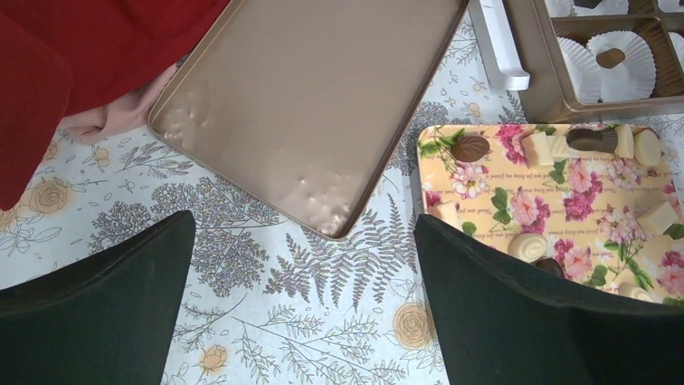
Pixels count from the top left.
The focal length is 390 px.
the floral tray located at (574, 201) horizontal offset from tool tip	right: 27.5 cm
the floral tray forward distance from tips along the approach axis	15.3 cm
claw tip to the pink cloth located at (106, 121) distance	25.5 cm
